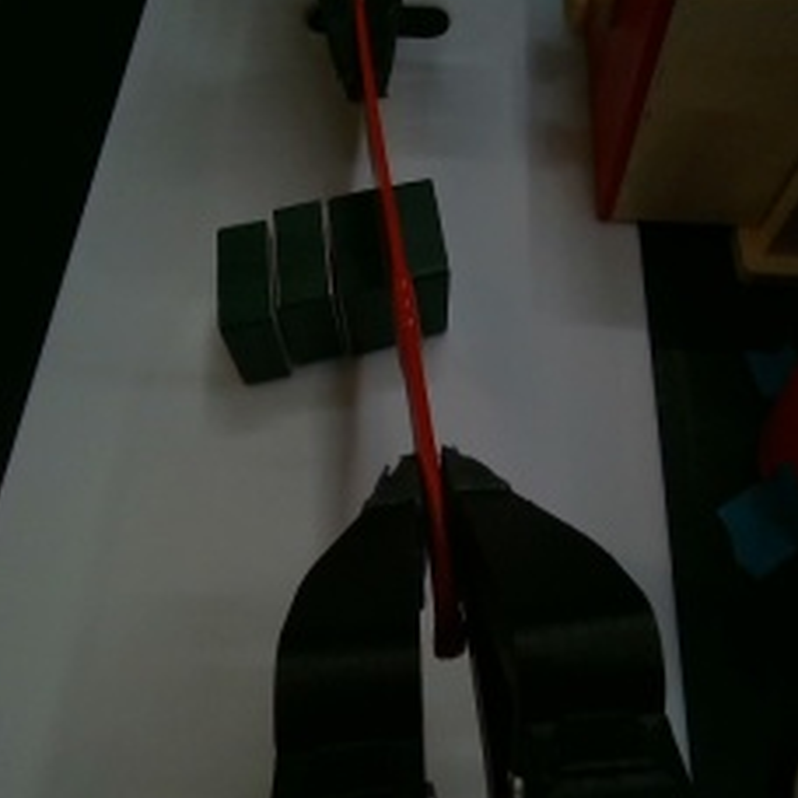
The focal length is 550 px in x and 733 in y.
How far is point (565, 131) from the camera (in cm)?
29.1
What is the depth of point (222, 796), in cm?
19.1
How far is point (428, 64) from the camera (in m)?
0.307
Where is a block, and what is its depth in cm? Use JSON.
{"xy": [246, 295], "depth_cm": 21.3}
